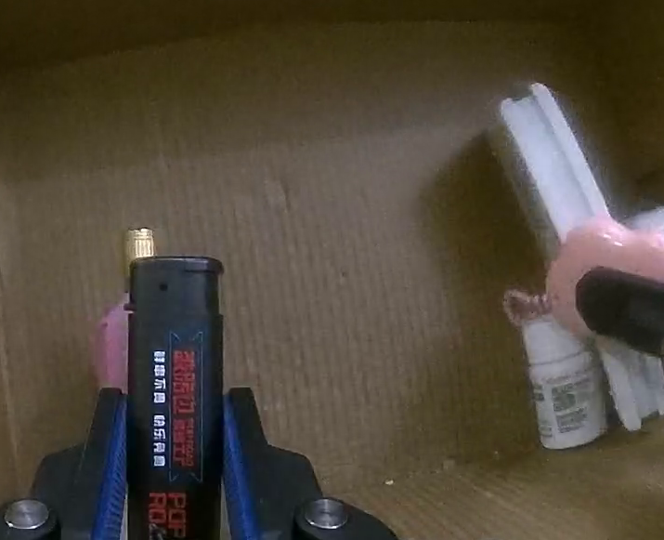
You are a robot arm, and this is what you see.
Operator: The spot at pixel (488, 397) or the spot at pixel (6, 462): which one is farther away from the camera?
Robot: the spot at pixel (488, 397)
Operator: Which lies at a shorter distance from the camera: the spot at pixel (529, 526) or the spot at pixel (239, 0)?
Robot: It looks like the spot at pixel (529, 526) is nearer.
Operator: what is distance between the spot at pixel (600, 103) and the spot at pixel (390, 413)
Robot: Best guess: 16.5 centimeters.
Operator: How far into the scene is the spot at pixel (212, 438), counting from the camera?
Robot: The depth is 10.8 centimeters.
Operator: Assess if the spot at pixel (390, 413) is at a larger distance from the camera than the spot at pixel (600, 103). Yes or no?
Robot: no
